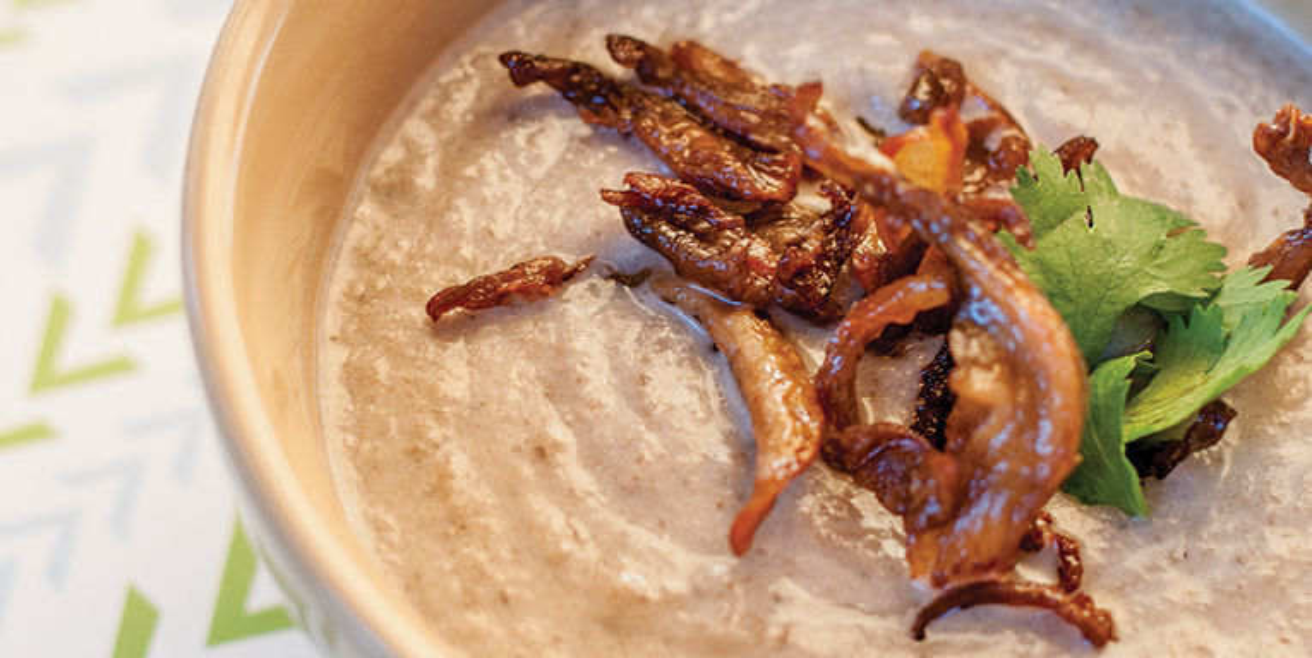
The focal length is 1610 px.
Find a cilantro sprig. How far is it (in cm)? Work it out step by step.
Position in the image: (1158, 278)
Edges: (1086, 165), (1148, 511)
Apparent size = √((1148 - 1086)² + (511 - 165)²) = 352 px
Actual size ≈ 3.6 cm
Distance = focal length × actual size / apparent size = 1610 × 3.6 / 352 = 16.5 cm
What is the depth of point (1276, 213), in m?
0.187
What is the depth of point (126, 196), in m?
0.216
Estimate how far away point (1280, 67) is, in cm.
20.6
